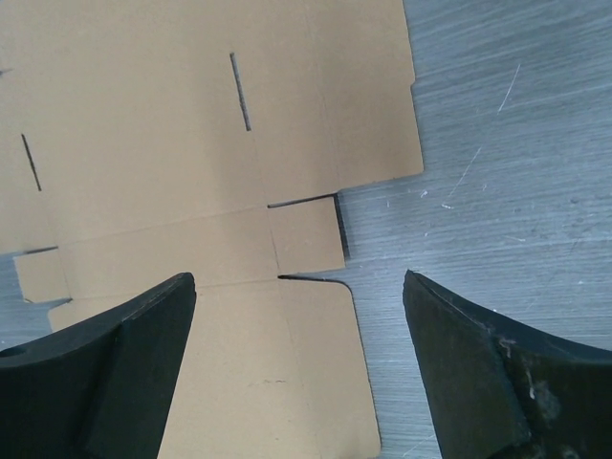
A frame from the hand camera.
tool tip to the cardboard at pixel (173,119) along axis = 20.0 centimetres
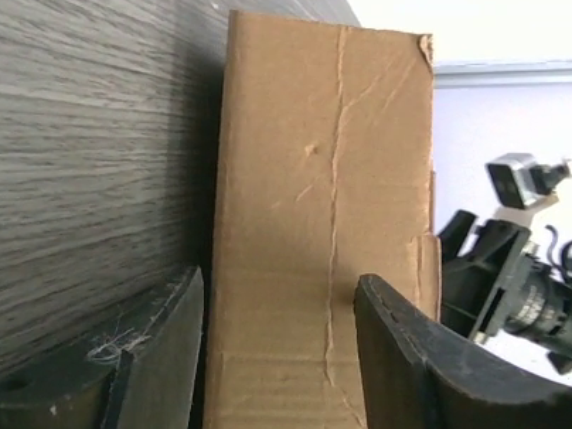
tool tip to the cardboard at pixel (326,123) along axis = 4.2 centimetres
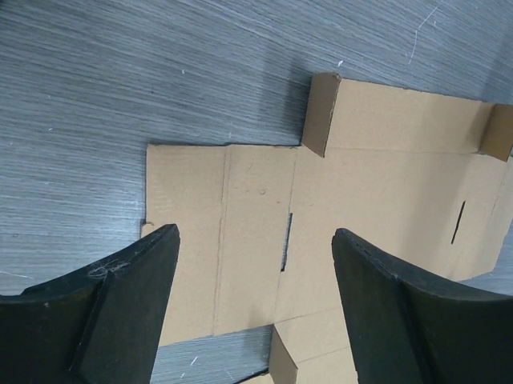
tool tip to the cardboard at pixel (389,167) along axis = 14.2 centimetres
